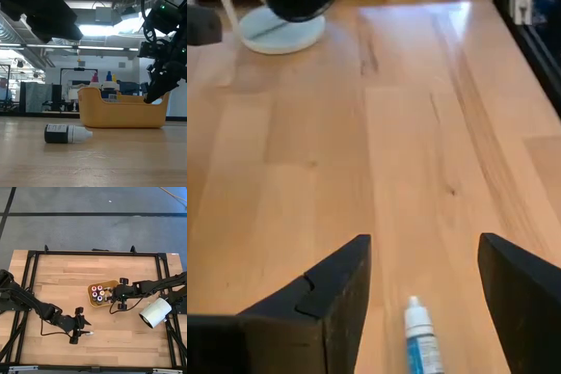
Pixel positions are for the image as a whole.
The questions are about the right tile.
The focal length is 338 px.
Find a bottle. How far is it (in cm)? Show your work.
Position in the image: (420, 338)
Edges: (407, 336), (435, 334)
Size in pixels = √((435 - 407)² + (336 - 334)²) = 28 px
Actual size ≈ 1.7 cm
Depth = focal length · actual size / size in pixels = 338 · 1.7 / 28 = 20.5 cm
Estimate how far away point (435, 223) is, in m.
0.27
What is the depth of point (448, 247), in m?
0.26
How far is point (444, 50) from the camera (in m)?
0.41
